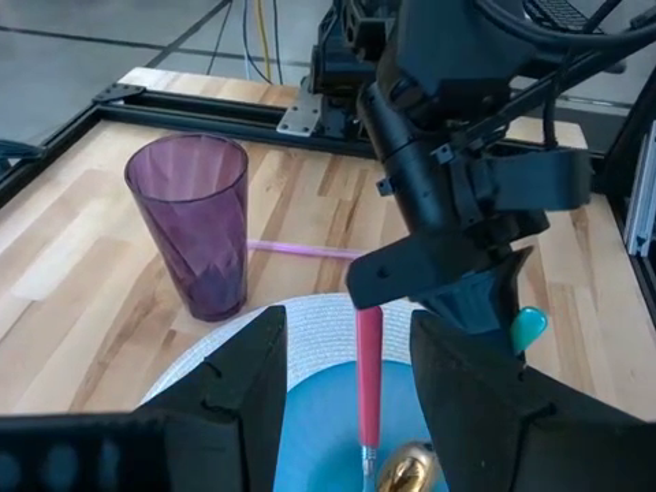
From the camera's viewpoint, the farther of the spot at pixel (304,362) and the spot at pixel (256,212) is the spot at pixel (256,212).
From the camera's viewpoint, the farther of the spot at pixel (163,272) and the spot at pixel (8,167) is the spot at pixel (8,167).
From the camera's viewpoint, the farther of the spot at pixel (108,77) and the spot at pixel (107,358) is the spot at pixel (108,77).
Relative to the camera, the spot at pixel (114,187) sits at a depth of 547 mm.
